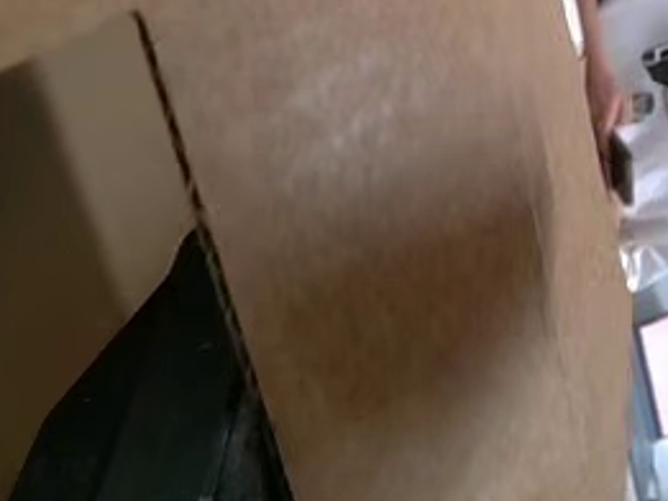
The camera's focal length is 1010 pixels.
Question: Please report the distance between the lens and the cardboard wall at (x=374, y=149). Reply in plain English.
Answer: Somewhere near 7.3 centimeters.

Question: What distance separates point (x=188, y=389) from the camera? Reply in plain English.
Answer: Point (x=188, y=389) sits about 6.7 centimeters away.

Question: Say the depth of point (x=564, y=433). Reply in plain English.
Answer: 10.9 centimeters, roughly.

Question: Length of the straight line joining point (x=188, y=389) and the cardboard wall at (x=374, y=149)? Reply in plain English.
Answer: It comes to 2.1 centimeters.

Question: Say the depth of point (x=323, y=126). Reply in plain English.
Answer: Maybe 6.8 centimeters.

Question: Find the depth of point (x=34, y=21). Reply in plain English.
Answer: Its depth is about 5.5 centimeters.

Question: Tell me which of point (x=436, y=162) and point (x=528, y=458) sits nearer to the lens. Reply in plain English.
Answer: Point (x=436, y=162) is closest.

